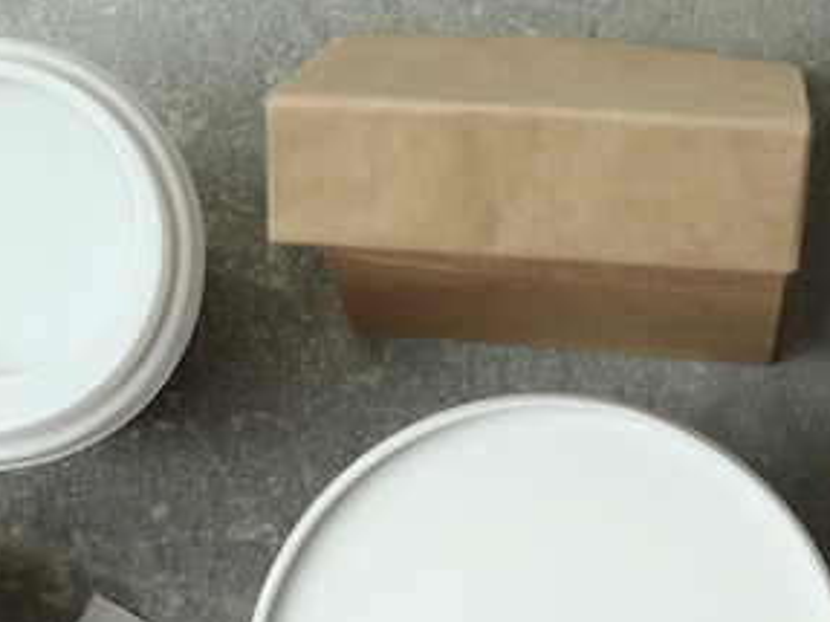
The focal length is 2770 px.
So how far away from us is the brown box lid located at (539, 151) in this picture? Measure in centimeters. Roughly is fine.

Looks like 58 centimeters.

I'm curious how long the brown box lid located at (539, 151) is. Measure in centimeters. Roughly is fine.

Around 11 centimeters, longest side.

